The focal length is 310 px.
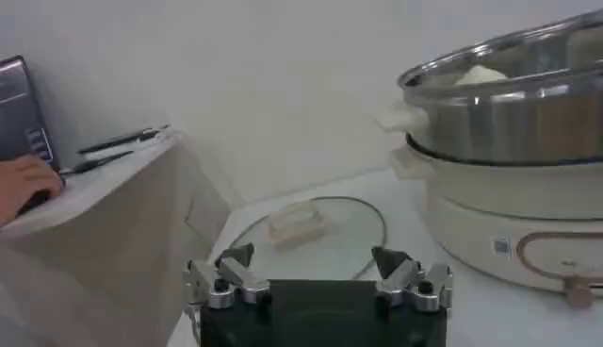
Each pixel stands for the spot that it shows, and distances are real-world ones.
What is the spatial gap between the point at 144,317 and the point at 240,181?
54.1 cm

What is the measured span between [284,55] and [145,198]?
47.6 centimetres

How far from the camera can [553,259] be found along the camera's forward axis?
0.920ft

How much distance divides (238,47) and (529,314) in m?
0.611

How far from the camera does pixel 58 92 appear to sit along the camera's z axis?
0.672 m

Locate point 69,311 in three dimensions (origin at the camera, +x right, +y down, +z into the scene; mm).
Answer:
(-679, 406, 910)

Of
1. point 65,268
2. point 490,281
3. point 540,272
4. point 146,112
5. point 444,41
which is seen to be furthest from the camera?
point 65,268

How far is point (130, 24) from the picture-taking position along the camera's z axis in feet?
2.015

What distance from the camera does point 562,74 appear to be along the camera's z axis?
213 mm

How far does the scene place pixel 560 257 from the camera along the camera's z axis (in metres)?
0.277

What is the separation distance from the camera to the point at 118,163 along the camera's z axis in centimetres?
55.8

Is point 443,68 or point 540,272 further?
point 443,68

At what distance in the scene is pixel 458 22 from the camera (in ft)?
1.915

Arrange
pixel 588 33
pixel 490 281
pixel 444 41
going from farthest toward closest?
pixel 444 41 → pixel 588 33 → pixel 490 281

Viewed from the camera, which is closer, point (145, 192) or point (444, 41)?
point (444, 41)

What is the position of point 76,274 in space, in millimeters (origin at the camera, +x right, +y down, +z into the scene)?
(-621, 282, 859)

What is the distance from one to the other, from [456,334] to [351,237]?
0.709 feet

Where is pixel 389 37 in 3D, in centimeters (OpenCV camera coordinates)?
(17.4, -26.4, 59.9)

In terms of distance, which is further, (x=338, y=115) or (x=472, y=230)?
(x=338, y=115)

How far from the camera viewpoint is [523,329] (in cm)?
28.7

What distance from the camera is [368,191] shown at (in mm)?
618

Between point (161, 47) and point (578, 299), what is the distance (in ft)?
2.408

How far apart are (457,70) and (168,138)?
545 mm
